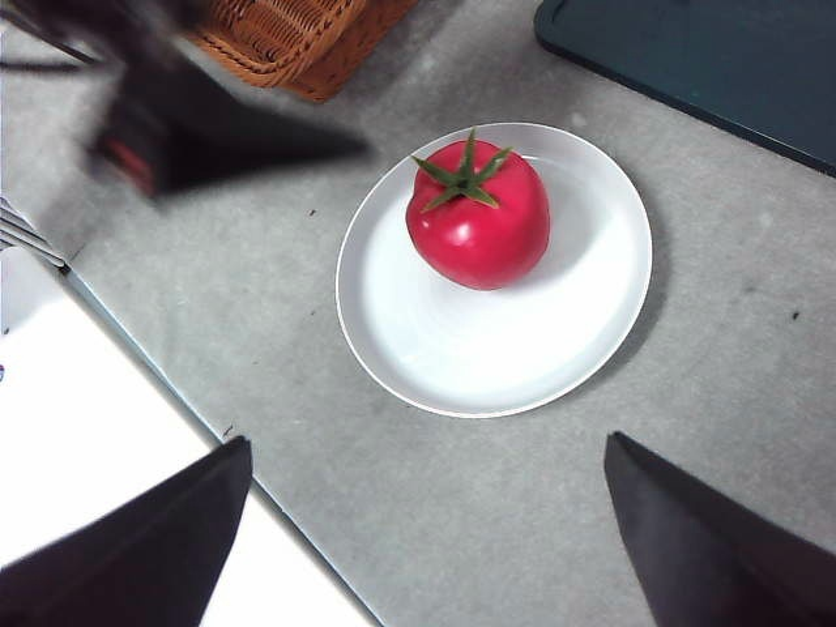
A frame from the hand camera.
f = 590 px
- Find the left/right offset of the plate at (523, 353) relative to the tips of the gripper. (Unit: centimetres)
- From here, 5.3 cm to the right.
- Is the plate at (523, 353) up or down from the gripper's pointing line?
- Go down.
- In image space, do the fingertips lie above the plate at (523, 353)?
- No.
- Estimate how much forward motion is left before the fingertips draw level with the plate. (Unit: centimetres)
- 19.6 cm more.
